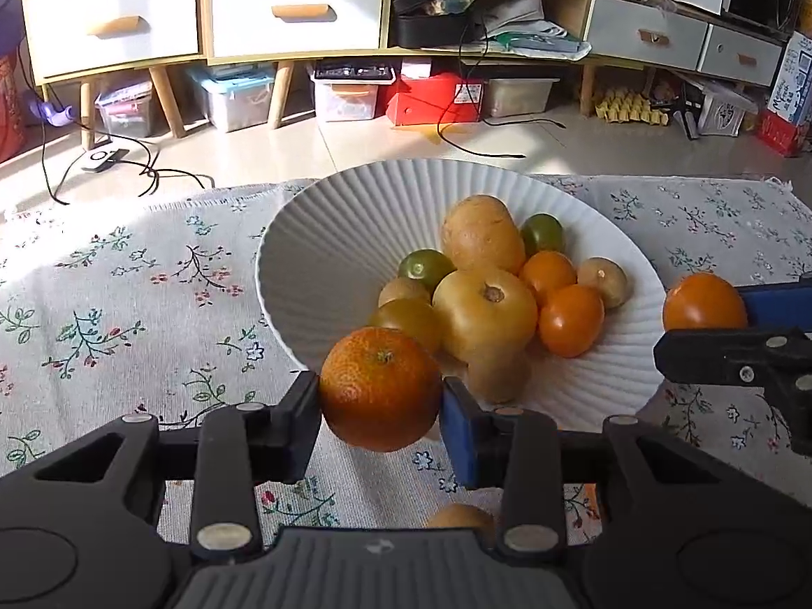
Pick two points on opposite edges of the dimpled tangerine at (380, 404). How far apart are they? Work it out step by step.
Real size ~ 3.4 cm
Endpoints: (380, 327), (380, 452)
Apparent size = 452 - 327 = 125 px
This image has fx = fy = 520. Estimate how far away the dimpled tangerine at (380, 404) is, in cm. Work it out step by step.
Depth = focal length * real size / apparent size = 520 * 3.4 / 125 = 14.1 cm
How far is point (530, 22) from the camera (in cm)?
113.5
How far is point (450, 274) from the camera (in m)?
0.242
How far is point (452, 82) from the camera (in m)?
1.158
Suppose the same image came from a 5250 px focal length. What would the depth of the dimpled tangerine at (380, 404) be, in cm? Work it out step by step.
Depth = focal length * real size / apparent size = 5250 * 3.4 / 125 = 142.8 cm
